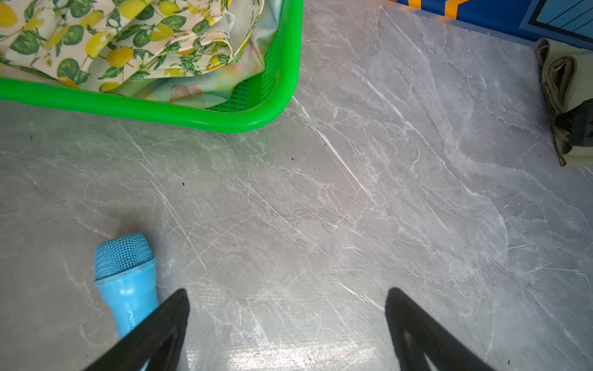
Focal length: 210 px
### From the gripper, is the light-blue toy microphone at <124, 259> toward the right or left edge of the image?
left

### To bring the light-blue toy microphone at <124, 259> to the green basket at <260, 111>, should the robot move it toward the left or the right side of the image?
right

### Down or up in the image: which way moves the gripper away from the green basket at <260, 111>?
down

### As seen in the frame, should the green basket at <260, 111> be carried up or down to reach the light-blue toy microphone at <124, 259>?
down

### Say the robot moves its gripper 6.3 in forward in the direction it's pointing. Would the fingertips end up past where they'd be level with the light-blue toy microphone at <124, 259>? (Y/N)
Y

